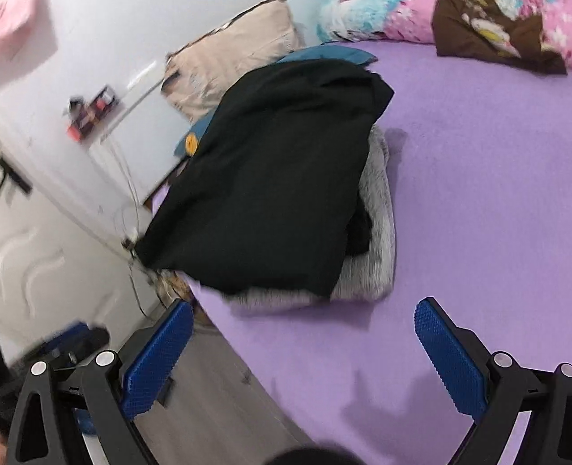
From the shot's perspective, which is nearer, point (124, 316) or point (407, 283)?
point (407, 283)

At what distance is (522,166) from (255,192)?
43.4 cm

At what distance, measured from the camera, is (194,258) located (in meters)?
0.33

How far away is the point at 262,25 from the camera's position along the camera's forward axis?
0.95 metres

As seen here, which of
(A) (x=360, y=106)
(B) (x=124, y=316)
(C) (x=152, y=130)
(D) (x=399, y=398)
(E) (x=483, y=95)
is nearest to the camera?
(D) (x=399, y=398)

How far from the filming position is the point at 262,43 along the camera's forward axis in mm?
972

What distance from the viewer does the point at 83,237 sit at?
1.12m

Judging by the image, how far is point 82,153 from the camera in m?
0.92

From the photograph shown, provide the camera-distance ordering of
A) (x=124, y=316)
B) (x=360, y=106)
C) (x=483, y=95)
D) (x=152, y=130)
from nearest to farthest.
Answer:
1. (x=360, y=106)
2. (x=483, y=95)
3. (x=152, y=130)
4. (x=124, y=316)

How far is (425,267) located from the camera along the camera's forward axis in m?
0.35

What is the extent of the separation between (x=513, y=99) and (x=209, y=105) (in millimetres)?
1022

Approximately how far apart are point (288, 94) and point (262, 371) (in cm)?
41.8

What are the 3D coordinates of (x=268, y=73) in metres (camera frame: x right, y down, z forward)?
(-0.029, -0.233, 0.362)

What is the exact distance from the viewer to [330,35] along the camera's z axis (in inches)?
38.55

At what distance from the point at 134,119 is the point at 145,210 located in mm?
416

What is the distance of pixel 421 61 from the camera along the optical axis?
65.1cm

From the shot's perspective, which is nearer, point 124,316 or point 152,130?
point 152,130

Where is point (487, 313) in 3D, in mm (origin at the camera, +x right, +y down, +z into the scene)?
(249, 103, 268)

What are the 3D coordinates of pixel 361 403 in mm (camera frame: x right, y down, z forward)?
(94, 224, 302)

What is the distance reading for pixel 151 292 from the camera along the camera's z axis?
4.669 ft

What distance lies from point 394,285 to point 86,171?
48.96 inches

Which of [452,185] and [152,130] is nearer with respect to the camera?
[452,185]

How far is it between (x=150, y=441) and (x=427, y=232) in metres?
1.49
